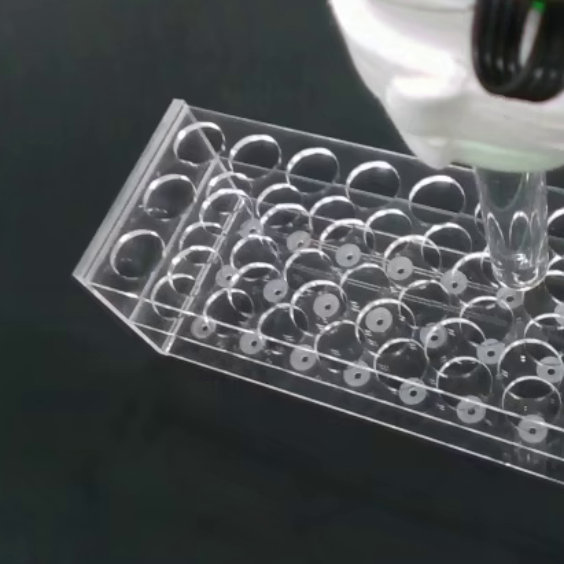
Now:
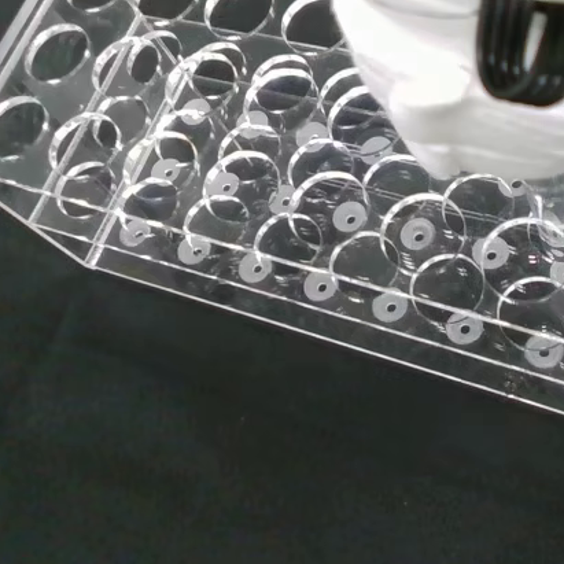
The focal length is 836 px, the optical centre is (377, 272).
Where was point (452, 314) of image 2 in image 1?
[461, 400]
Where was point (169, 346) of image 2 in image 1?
[232, 420]
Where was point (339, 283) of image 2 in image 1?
[371, 372]
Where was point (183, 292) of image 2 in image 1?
[243, 376]
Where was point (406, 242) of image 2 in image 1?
[424, 341]
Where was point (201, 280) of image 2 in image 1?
[257, 367]
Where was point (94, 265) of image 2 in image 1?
[167, 352]
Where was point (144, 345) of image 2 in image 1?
[211, 418]
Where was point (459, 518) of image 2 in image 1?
[468, 559]
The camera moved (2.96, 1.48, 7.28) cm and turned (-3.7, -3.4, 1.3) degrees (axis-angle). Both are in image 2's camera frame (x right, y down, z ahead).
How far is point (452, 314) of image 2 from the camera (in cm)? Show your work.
In image 1: (461, 400)
Lens distortion: small
Without the rotation = (461, 400) rotated by (3.7, 3.4, -1.3) degrees = (513, 343)
Shift in x = 513 - 452 = 61 px
Pixels from centre = 513 - 377 = 136 px
Depth = (focal length · move right - pixels from centre · move ahead) / shift = (836 · 2.96 - 136 · 7.28) / 61 = (2474.56 - 990.08) / 61 = 1484.48 / 61 = 24.3 cm
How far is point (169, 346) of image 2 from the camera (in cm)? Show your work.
In image 1: (232, 420)
Lens distortion: small
Without the rotation = (232, 420) rotated by (3.7, 3.4, -1.3) degrees = (286, 366)
Shift in x = 286 - 169 = 117 px
Pixels from centre = 286 - 377 = -91 px
Depth = (focal length · move right - pixels from centre · move ahead) / shift = (836 · 2.96 - (-91) · 7.28) / 117 = (2474.56 - (-662.48)) / 117 = 3137.04 / 117 = 26.8 cm
